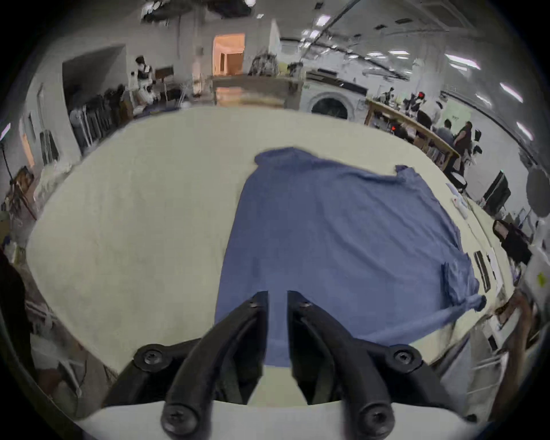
Query: Let me check the distance from the shirt at (327, 239) to the spot at (384, 126).
Result: Straight line: 570.1cm.
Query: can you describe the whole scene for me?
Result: a dark two-fingered gripper is reaching over a large pale table with a blue piece of cloth laid out on it. behind the table is a busy indoor workspace with people at a bench on the right, a front-loading machine with a round door, and chairs off to the left. bright strip lights run along the ceiling.
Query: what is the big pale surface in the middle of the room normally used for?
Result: it's a table, so it's normally used for putting things on and working at.
Query: Which sits closer to the camera, the spot at (384, 126) or the spot at (366, 315), in this frame?
Result: The spot at (366, 315) is the nearer one.
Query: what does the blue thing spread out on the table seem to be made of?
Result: it looks like it's made of soft fabric.
